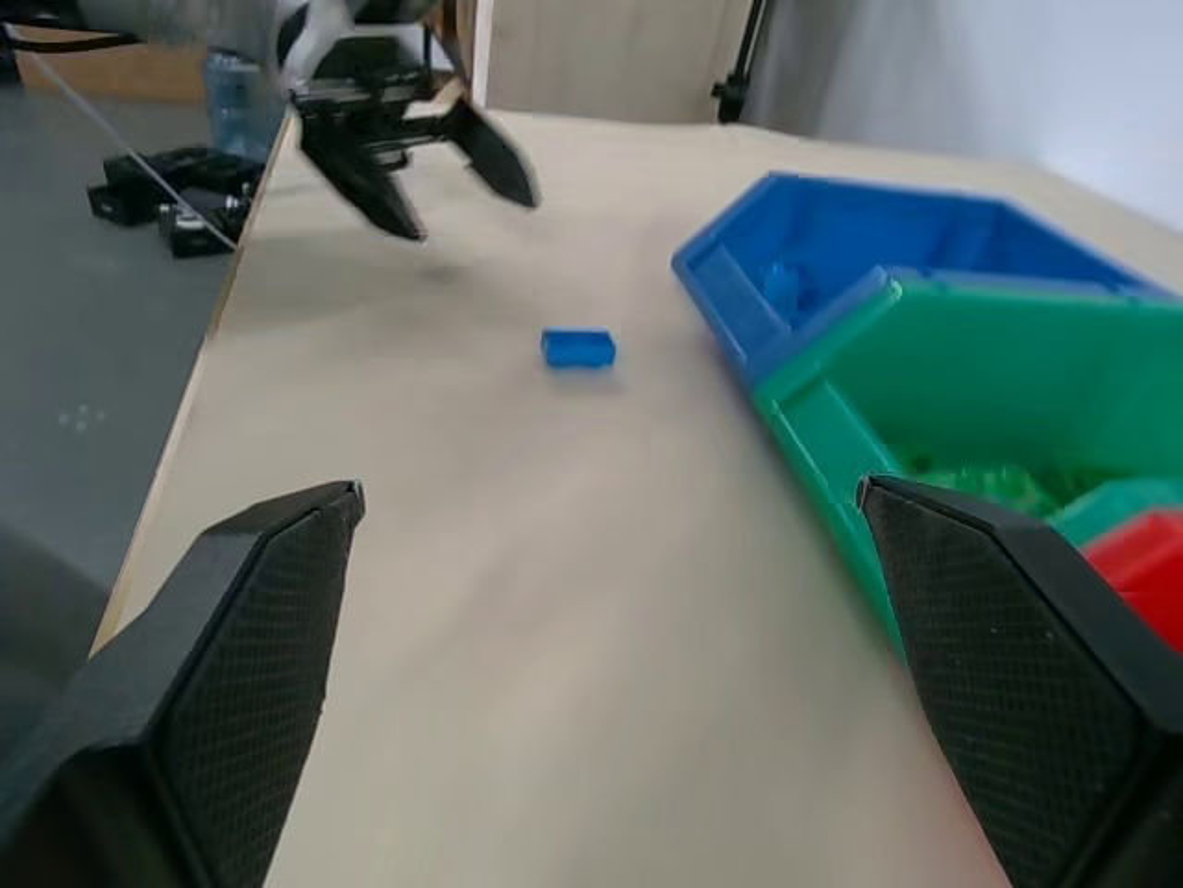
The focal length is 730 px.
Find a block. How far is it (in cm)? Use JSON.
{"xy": [575, 348], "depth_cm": 31.3}
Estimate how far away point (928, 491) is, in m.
0.091
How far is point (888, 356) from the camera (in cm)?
26.0
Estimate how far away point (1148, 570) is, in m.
0.161
